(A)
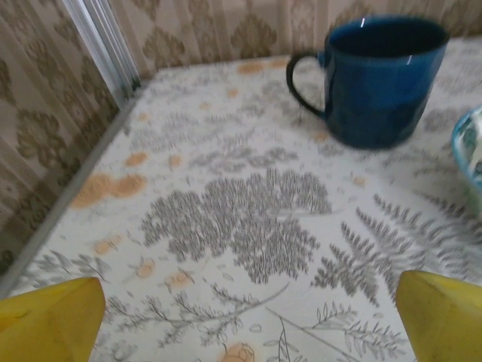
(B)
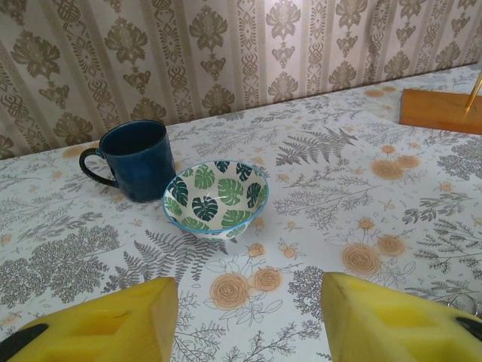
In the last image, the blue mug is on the left.
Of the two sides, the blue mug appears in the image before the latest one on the right.
